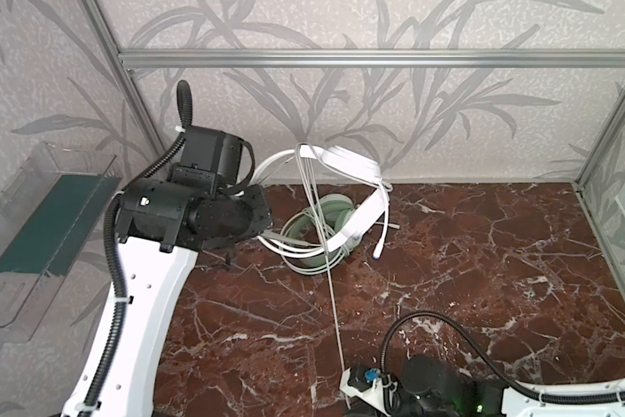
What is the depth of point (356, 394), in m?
0.645
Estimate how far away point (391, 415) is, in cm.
65.3
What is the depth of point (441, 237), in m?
1.115
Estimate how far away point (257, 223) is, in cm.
59.8
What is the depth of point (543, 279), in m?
1.037
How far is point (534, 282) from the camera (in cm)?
103.0
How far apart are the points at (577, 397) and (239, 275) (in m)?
0.773
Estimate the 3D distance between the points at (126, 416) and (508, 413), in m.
0.450
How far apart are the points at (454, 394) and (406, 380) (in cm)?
6.9
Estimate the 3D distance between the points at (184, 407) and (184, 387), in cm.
4.0
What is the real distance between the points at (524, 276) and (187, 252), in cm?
84.4
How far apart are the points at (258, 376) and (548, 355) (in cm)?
61.5
